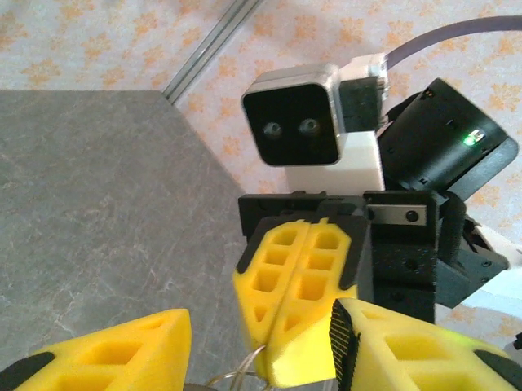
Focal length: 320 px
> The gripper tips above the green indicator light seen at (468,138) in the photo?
No.
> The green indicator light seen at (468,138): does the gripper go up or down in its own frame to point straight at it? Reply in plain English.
In gripper coordinates, the vertical direction toward the green indicator light seen at (468,138) is up.
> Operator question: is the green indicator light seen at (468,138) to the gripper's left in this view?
No.
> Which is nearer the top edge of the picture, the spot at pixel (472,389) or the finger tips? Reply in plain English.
The finger tips are closer to the top edge than the spot at pixel (472,389).
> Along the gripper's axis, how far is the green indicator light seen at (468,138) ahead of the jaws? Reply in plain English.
Depth-wise, along the approach, the green indicator light seen at (468,138) lies in front of the fingers by 11.9 cm.
